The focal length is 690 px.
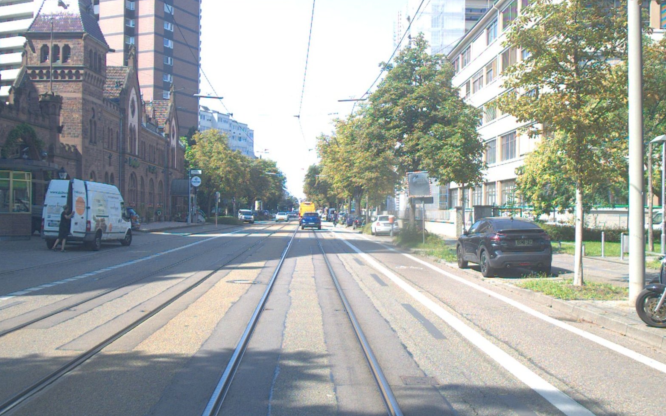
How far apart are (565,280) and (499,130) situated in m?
52.4

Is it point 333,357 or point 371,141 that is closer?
point 333,357

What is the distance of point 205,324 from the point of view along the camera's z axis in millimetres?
9575

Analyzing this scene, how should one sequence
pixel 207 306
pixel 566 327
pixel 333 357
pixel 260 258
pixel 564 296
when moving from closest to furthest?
1. pixel 333 357
2. pixel 566 327
3. pixel 207 306
4. pixel 564 296
5. pixel 260 258

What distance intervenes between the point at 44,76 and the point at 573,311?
40.7m

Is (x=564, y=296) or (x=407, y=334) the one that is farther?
(x=564, y=296)

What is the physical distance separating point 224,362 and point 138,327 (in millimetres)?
2542

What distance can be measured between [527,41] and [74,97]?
3682cm

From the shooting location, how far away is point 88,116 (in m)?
45.0

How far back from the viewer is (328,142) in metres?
73.0

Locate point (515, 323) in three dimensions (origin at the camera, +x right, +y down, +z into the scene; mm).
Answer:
(2737, 1646, 10372)

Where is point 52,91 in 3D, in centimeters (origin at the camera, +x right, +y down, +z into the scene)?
(-1676, -663, 4104)

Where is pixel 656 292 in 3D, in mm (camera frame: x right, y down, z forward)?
(4578, 1143, 9810)

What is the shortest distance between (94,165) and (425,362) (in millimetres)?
42192

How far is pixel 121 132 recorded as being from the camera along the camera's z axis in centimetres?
5309

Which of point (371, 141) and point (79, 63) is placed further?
point (79, 63)

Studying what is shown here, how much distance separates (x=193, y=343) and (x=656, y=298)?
255 inches

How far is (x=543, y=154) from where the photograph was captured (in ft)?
116

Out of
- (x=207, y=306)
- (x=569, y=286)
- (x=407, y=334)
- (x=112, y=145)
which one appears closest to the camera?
(x=407, y=334)

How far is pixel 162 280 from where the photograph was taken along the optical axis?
51.8 feet

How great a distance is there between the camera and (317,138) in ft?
240

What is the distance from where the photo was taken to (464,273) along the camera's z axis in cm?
2030

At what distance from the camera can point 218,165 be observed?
79.4 meters
